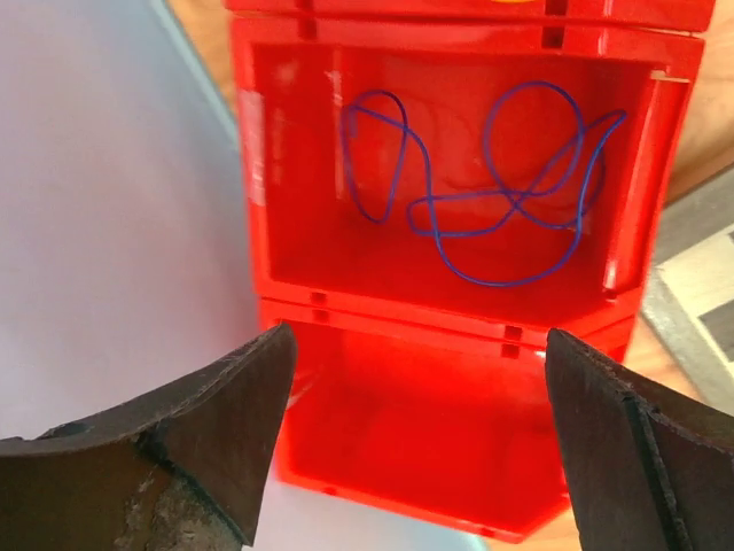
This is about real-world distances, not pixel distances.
<question>How long would a straight line from the spot at pixel (224,220) to the spot at pixel (224,289) be?</question>
<answer>About 5.0 cm, straight-line.</answer>
<question>Of the two, the spot at pixel (364,266) and the spot at pixel (1,448), which one is farther back?</question>
<answer>The spot at pixel (364,266) is farther.</answer>
<question>Along the viewing direction, how far away is the spot at pixel (373,439)?</question>
<answer>The camera is 30.9 cm from the spot at pixel (373,439).</answer>
<question>From the camera, how far is the spot at pixel (224,289)?</question>
<answer>Somewhere near 31.3 cm.</answer>
<question>Find the distance between the spot at pixel (632,302) and the camera.</question>
<answer>Roughly 21.8 cm.</answer>
<question>Along the viewing direction, how far away is the spot at pixel (224,220)?</question>
<answer>33.6 cm from the camera.</answer>
